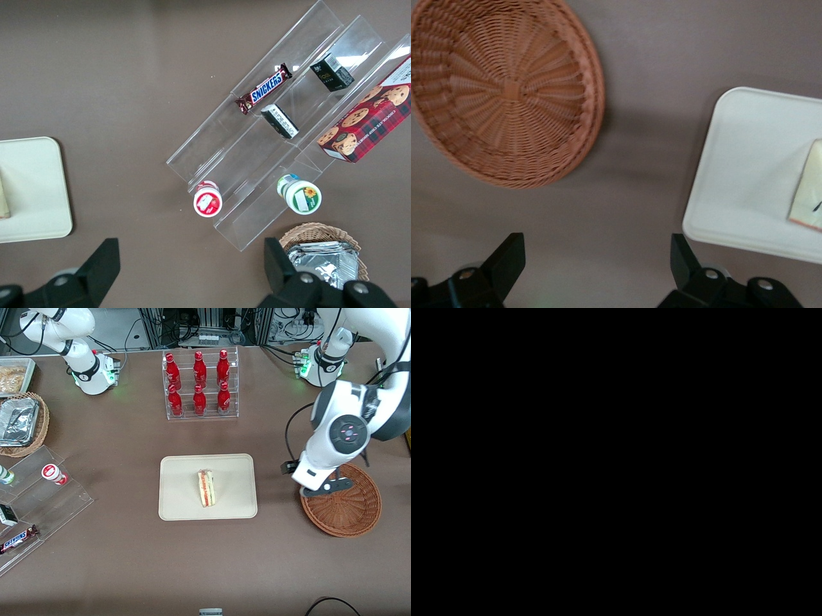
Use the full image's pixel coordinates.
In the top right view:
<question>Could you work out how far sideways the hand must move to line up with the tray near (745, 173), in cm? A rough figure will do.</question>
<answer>22 centimeters right</answer>
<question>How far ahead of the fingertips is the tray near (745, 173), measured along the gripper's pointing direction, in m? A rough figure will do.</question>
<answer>0.24 meters</answer>
